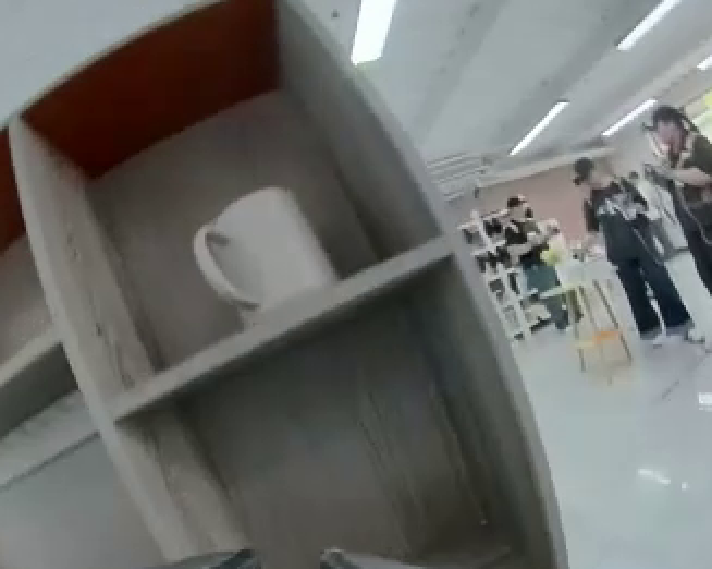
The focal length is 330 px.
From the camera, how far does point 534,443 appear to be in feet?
0.64

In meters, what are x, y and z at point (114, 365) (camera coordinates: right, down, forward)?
(-0.176, 0.050, 0.196)

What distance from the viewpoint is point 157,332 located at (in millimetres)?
292

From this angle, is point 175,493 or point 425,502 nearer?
point 175,493

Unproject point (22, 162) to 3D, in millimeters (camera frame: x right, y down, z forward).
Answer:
(-249, -120, 188)

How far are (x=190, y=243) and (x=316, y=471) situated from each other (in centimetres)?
26.9

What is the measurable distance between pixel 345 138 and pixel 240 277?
5.93 inches

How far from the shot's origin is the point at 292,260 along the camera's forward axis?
0.760 ft

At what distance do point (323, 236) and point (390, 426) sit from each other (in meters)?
0.20

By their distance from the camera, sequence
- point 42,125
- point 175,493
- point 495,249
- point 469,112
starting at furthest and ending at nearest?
point 495,249
point 469,112
point 42,125
point 175,493

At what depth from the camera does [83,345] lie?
0.557 feet

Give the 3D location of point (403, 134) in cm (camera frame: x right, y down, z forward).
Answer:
(3.3, -10.1, 22.8)

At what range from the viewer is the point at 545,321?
4492 millimetres

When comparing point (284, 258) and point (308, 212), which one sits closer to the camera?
point (284, 258)

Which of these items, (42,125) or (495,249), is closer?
(42,125)

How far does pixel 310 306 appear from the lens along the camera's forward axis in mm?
191

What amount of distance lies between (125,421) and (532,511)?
304 millimetres

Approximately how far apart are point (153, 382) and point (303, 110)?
1.021ft

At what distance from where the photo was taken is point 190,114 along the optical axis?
13.21 inches

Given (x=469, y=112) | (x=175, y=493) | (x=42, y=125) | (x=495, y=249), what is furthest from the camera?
(x=495, y=249)

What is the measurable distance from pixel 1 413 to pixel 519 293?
528.1 centimetres

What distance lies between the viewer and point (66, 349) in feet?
0.53

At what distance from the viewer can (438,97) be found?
11.211 feet
